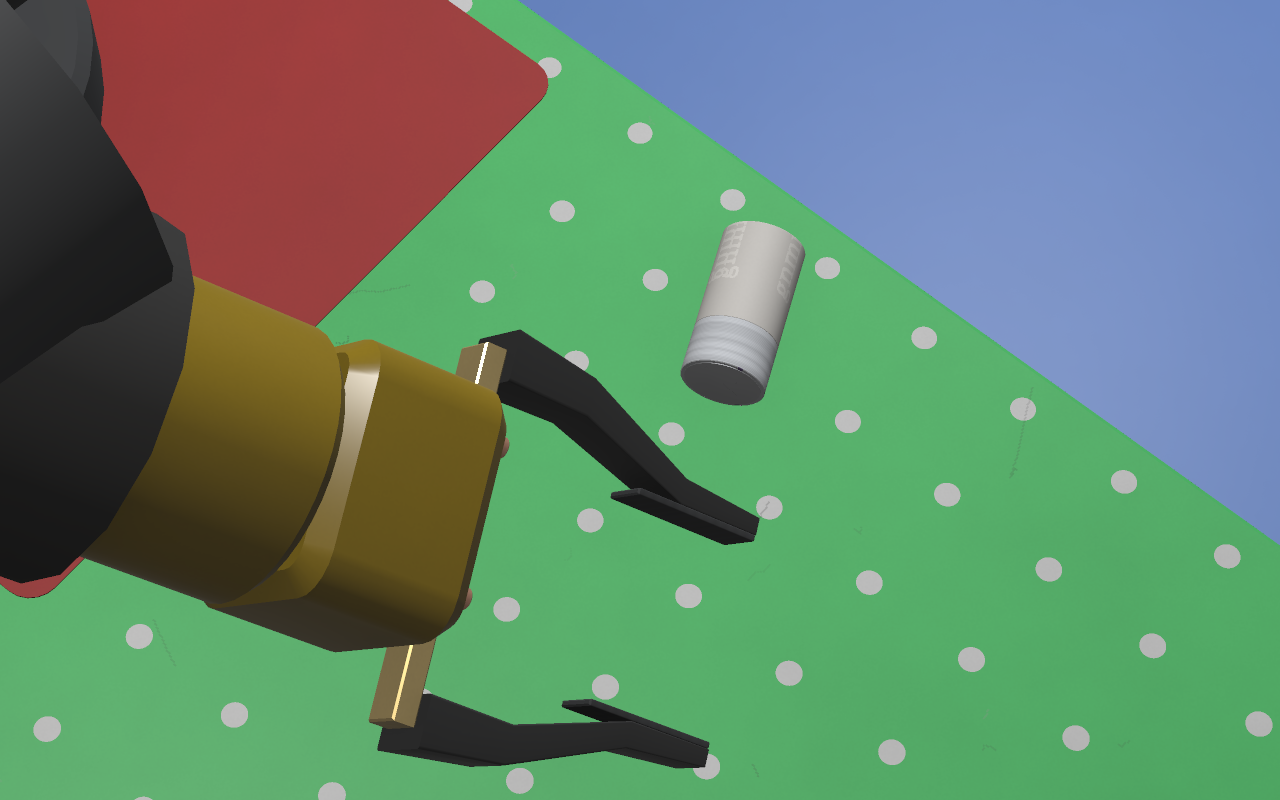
### Of the spot at (x=390, y=366) and the battery at pixel (x=743, y=313), which lies nearer to the camera? Tell me briefly.
Closer: the spot at (x=390, y=366)

### How far back from the lens is the spot at (x=808, y=499) in mm? Roughly is fine. Tell me briefly.
967 millimeters, roughly.

### How much distance separates the camera from the spot at (x=741, y=550) in mm? Roughly is fine. Tell me briefly.
Maybe 958 millimeters.

### Which object has the greater depth, the spot at (x=231, y=535) or the spot at (x=577, y=581)? Tell me briefly.
The spot at (x=577, y=581) is farther.

